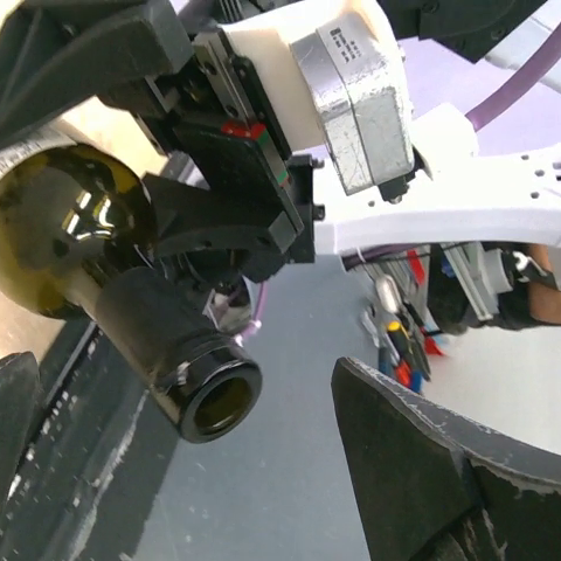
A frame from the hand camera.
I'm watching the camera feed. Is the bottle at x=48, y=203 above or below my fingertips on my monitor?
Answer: Above.
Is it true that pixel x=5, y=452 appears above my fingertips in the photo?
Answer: No.
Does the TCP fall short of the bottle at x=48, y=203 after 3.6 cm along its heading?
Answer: Yes.
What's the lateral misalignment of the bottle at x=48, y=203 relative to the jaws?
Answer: Left by 0.052 m.
